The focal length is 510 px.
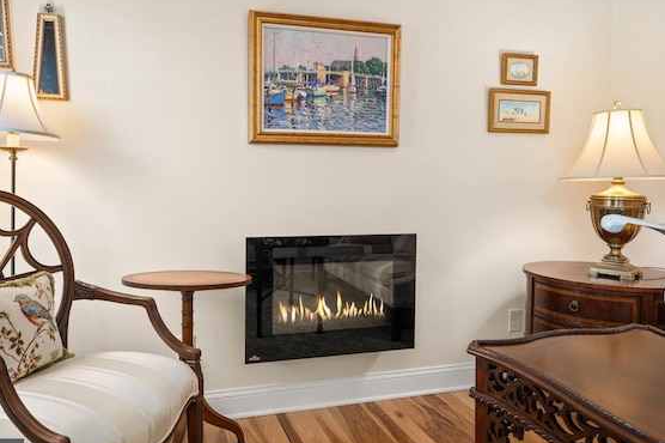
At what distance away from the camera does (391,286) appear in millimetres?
2583

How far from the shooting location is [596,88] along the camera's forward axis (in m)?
2.98

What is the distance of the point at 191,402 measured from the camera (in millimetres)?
1702

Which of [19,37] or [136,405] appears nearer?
[136,405]

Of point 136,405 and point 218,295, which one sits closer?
point 136,405

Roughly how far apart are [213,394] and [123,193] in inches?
40.1

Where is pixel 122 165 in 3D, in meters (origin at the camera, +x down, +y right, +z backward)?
(-0.25, -0.93, -2.24)

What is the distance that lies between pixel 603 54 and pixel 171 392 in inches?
115

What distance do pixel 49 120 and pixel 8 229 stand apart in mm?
486

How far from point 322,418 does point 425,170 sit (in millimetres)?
1336

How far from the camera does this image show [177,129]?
230cm

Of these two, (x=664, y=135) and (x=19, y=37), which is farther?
(x=664, y=135)

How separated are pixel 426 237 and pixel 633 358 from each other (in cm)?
134

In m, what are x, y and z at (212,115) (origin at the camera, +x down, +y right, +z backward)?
(-0.49, -0.55, -2.34)

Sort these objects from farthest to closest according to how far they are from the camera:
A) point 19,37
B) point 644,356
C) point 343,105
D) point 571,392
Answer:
1. point 343,105
2. point 19,37
3. point 644,356
4. point 571,392

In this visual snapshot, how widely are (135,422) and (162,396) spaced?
0.46ft

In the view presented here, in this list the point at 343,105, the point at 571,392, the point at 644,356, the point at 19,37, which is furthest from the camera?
the point at 343,105

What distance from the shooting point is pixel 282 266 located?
241cm

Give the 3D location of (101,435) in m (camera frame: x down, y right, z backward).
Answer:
(0.53, -0.57, -1.26)

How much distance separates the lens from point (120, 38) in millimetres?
2199

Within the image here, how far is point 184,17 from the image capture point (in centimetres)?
227

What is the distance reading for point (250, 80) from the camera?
7.75 feet

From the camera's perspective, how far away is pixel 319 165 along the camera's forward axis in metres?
2.52
